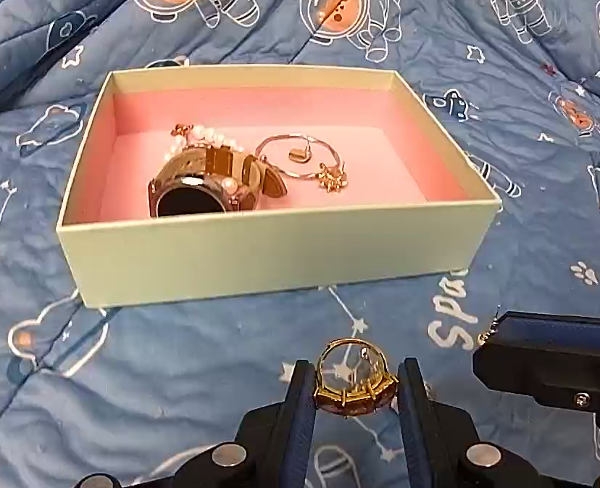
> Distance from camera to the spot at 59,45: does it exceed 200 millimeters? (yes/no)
Yes
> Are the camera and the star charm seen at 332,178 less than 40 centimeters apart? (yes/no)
Yes
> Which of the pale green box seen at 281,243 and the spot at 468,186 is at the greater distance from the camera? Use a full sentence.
Given the pale green box seen at 281,243 and the spot at 468,186, the farther one from the lens is the spot at 468,186.
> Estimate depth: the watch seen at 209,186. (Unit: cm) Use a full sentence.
The watch seen at 209,186 is at a depth of 19.9 centimeters.
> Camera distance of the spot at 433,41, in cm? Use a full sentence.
The range from the camera to the spot at 433,41 is 40.0 centimeters.
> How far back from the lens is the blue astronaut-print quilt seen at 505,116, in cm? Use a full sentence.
The z-distance from the camera to the blue astronaut-print quilt seen at 505,116 is 38.9 centimeters.
